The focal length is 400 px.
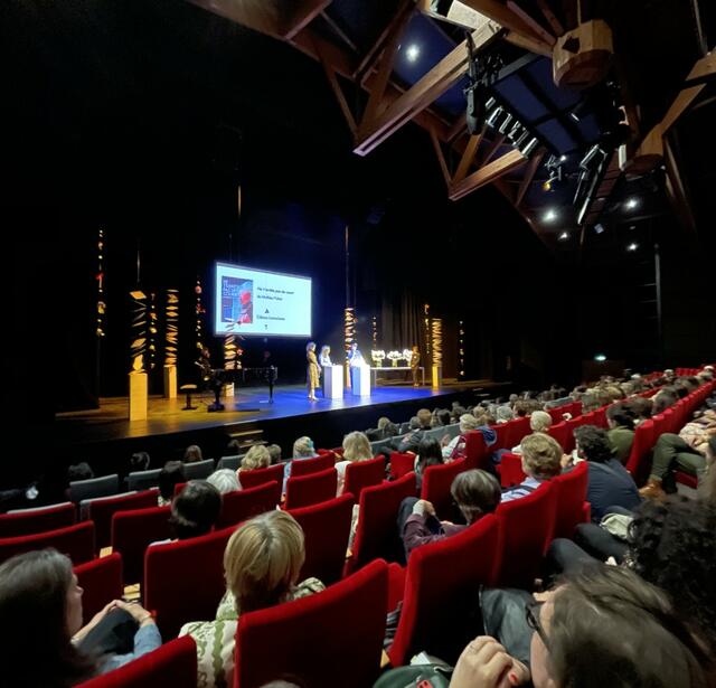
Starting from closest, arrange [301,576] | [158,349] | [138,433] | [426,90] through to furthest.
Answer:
1. [301,576]
2. [138,433]
3. [426,90]
4. [158,349]

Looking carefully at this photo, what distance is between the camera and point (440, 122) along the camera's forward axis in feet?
29.0

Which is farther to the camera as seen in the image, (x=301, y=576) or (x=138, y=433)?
(x=138, y=433)

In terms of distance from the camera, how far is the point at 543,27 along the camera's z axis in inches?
153

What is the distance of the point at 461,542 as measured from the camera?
4.08ft

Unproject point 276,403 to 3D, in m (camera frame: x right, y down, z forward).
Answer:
(-1.71, 1.25, 8.40)

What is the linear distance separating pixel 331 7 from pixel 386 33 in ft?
2.82

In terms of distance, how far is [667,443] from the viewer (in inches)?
124

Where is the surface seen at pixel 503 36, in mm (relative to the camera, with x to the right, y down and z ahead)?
(1619, -3412, 4426)

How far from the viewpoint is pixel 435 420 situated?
577cm

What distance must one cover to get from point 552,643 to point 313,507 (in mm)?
1414

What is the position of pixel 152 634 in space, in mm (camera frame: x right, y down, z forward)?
(-594, 841, 1154)

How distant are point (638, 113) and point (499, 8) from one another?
250cm

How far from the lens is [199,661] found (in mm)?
1011

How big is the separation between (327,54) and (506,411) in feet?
20.0

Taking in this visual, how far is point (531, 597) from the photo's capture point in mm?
1146

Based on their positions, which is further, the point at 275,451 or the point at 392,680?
the point at 275,451

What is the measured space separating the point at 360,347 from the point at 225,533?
12.8 m

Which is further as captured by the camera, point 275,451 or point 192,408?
point 192,408

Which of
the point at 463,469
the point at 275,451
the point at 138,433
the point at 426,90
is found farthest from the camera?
the point at 426,90

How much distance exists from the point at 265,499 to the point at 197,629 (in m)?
1.39

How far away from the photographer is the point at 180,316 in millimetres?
10750

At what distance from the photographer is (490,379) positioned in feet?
53.6
